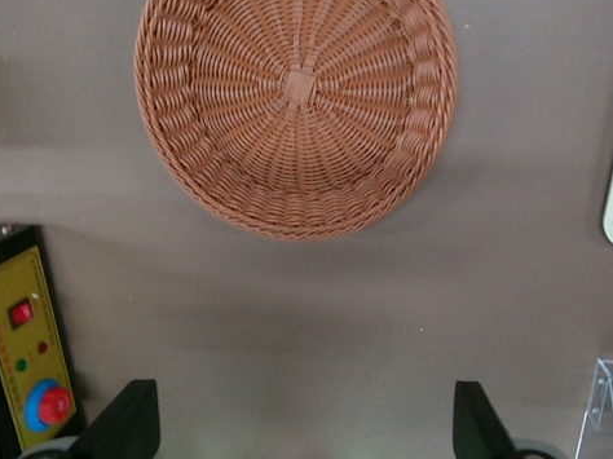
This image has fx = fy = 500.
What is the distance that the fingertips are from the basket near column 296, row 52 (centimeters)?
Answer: 39.0
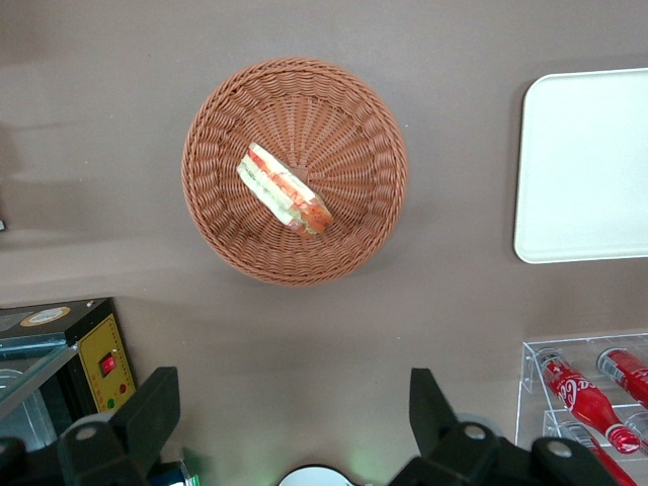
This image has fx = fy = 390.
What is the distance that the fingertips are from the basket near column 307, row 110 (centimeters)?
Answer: 43.5
